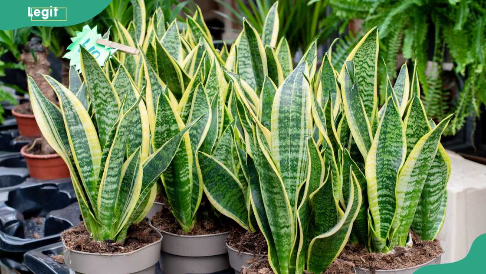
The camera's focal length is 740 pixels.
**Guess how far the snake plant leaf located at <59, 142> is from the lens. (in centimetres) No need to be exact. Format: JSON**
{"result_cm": 103}

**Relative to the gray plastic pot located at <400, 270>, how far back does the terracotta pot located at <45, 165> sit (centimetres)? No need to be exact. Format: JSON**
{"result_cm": 72}

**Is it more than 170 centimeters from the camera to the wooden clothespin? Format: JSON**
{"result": false}

